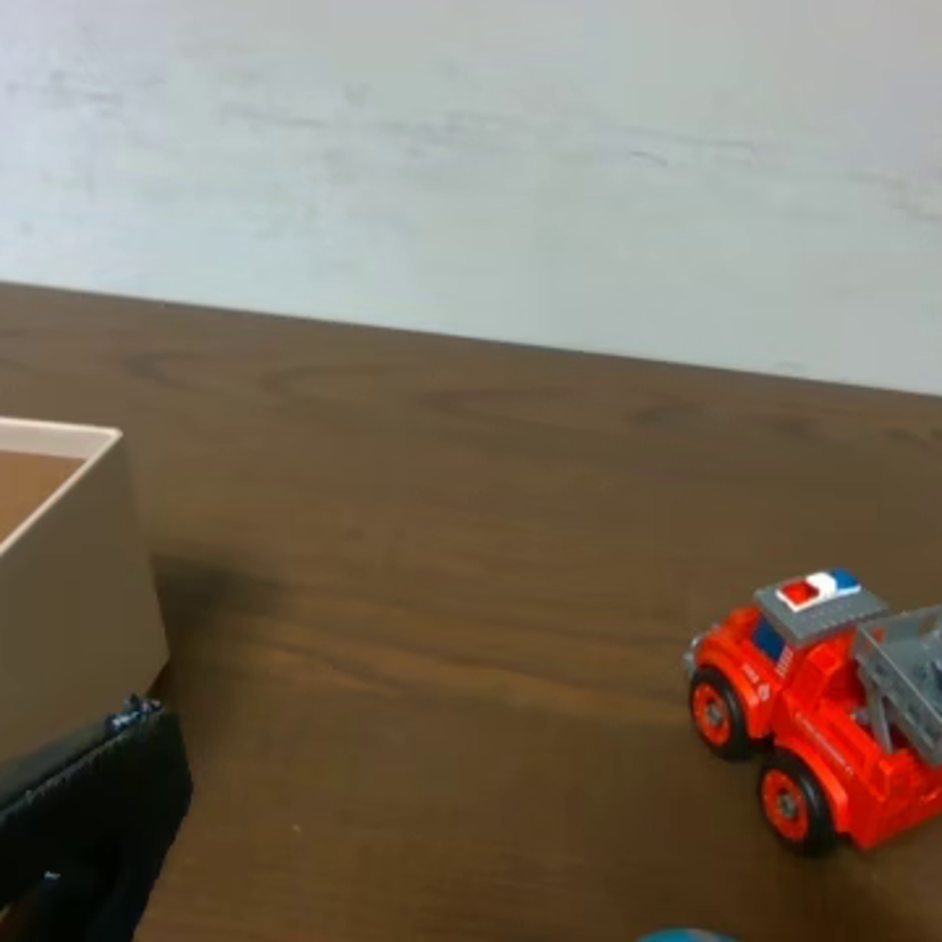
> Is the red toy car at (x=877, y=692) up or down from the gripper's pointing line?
Down
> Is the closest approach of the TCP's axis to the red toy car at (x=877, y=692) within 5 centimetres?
Nope
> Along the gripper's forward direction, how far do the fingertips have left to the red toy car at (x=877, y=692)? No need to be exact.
0.13 metres
